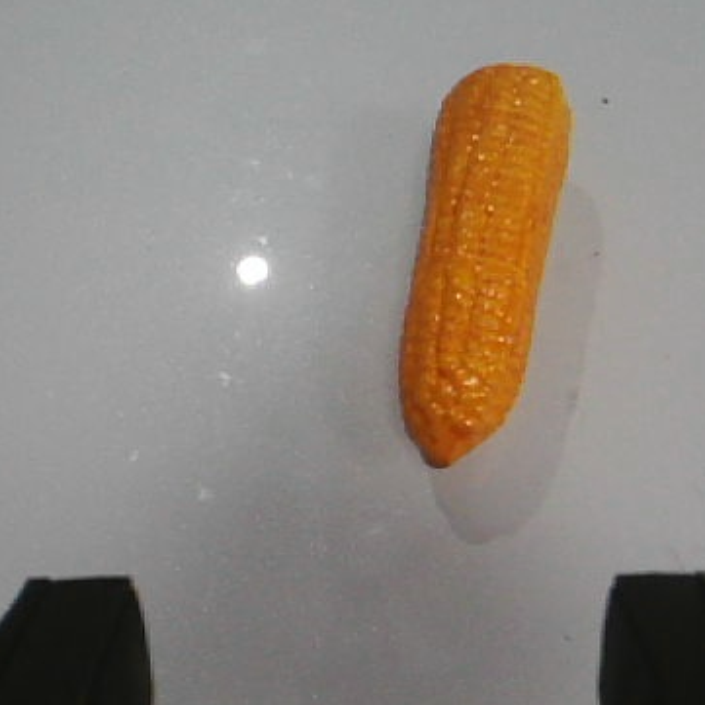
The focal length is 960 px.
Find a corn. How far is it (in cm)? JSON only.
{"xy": [502, 125], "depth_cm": 29.8}
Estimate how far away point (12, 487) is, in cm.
31.7
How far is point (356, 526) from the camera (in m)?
0.298
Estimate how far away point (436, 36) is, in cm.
37.4
